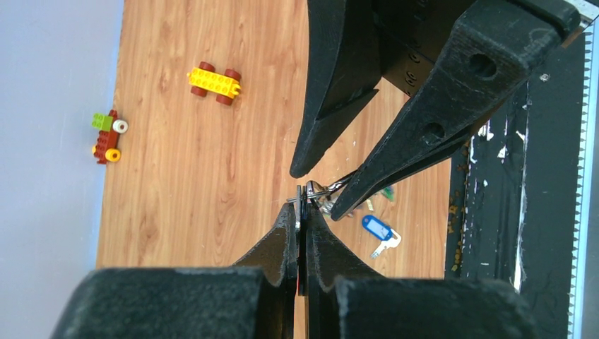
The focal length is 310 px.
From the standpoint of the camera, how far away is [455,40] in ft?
0.26

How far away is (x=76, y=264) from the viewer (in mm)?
656

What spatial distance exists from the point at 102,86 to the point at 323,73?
0.73 m

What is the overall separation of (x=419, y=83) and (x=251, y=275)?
0.14 m

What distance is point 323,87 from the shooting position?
0.428 feet

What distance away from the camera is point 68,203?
0.63m

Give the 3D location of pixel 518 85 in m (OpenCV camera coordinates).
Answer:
(0.054, -0.022, 0.076)

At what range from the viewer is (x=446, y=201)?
1.370 feet

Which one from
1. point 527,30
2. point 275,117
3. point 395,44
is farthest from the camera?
point 275,117

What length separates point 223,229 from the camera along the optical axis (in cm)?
55.2

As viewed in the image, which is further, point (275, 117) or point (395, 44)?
point (275, 117)

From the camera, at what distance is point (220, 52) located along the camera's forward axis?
0.58 metres

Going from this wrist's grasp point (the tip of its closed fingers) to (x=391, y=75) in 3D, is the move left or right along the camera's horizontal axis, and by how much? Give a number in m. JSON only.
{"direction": "right", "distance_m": 0.047}

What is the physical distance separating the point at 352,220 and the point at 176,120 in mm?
404

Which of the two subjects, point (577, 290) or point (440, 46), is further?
point (577, 290)

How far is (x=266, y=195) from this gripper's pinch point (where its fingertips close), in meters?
0.38

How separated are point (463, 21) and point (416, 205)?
38.5cm

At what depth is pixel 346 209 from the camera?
156 millimetres

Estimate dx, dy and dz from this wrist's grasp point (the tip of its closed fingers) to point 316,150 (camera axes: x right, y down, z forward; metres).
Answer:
(0.008, -0.029, 0.016)

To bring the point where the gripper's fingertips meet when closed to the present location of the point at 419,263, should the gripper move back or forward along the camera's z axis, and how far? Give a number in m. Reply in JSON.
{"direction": "forward", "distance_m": 0.275}

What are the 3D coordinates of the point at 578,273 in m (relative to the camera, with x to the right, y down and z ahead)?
(0.322, 0.119, 0.356)

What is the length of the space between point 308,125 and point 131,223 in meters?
0.63

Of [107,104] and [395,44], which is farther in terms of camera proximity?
[107,104]

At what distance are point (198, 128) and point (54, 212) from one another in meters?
0.34

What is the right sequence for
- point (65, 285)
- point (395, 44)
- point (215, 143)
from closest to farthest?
1. point (395, 44)
2. point (215, 143)
3. point (65, 285)

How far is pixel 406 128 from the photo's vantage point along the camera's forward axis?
0.11 meters

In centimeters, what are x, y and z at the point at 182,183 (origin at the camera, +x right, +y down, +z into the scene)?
(-23.9, 2.1, 59.6)
